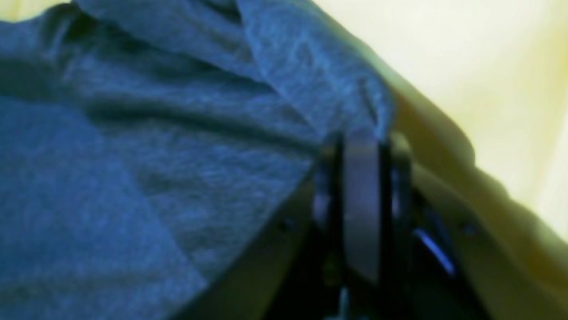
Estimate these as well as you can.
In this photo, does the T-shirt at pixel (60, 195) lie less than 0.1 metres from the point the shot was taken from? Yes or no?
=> No
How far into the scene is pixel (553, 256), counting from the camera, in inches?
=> About 4.9 inches
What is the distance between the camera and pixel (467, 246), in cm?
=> About 7.4 centimetres
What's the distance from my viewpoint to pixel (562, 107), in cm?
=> About 12.7 centimetres
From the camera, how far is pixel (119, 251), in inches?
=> About 7.0 inches
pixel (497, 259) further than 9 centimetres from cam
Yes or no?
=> No
